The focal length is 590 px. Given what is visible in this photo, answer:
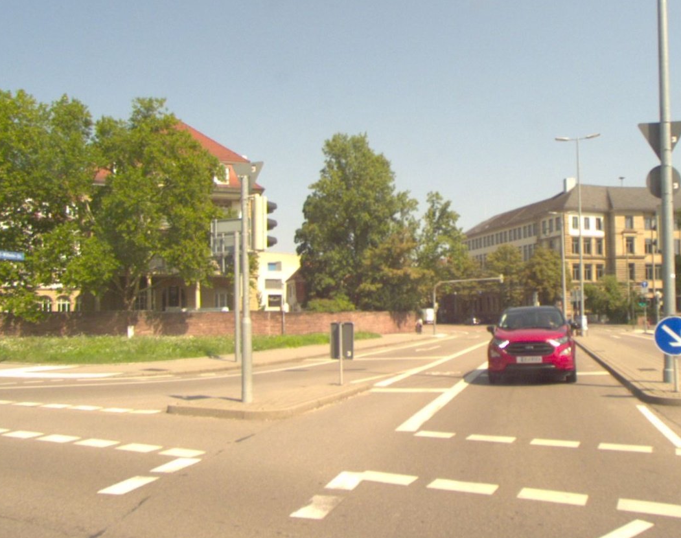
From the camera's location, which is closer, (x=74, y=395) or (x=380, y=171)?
(x=74, y=395)

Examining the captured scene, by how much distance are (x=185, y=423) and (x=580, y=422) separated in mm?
5493

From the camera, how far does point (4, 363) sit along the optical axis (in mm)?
20229

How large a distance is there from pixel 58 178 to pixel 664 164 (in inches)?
1716

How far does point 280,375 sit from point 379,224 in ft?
170

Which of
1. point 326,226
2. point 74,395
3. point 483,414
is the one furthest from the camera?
point 326,226

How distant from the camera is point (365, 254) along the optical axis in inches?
2648

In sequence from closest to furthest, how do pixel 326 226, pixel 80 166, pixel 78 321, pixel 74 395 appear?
1. pixel 74 395
2. pixel 80 166
3. pixel 78 321
4. pixel 326 226

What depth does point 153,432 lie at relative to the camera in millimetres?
8181

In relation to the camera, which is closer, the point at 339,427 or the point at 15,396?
the point at 339,427

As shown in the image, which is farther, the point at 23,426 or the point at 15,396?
the point at 15,396

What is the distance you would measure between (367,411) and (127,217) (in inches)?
1456

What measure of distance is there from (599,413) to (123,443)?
21.3ft

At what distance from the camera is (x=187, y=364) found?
21.0 metres

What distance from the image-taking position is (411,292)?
59.9m

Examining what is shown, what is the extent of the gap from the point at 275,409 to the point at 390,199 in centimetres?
5825

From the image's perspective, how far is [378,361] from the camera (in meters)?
21.9

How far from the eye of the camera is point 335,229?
6766cm

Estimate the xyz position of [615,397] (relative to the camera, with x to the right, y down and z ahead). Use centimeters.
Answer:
(466, 216, 941)

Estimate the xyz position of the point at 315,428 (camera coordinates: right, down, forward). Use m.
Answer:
(-0.29, 2.21, 8.07)

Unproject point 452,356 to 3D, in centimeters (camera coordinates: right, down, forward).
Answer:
(432, 328, 2162)

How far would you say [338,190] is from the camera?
64761mm

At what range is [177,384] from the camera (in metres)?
15.6
